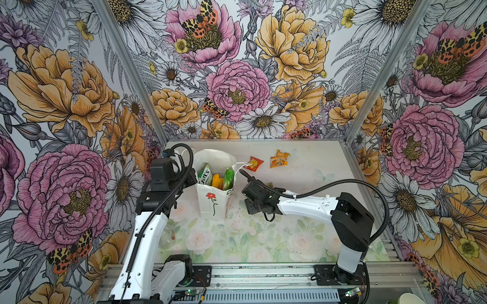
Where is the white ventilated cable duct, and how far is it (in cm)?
(330, 294), 72.2 cm
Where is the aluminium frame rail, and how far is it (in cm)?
(239, 275), 76.8 cm
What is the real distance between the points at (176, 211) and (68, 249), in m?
0.39
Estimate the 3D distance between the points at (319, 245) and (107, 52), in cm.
117.9
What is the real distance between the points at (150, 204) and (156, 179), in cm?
7.3
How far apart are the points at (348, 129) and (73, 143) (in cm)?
134.7
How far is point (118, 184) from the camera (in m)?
0.82
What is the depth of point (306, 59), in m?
0.90
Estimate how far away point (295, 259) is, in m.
0.80
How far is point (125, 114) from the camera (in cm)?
87.6
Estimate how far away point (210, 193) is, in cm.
74.0
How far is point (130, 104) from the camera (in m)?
0.91
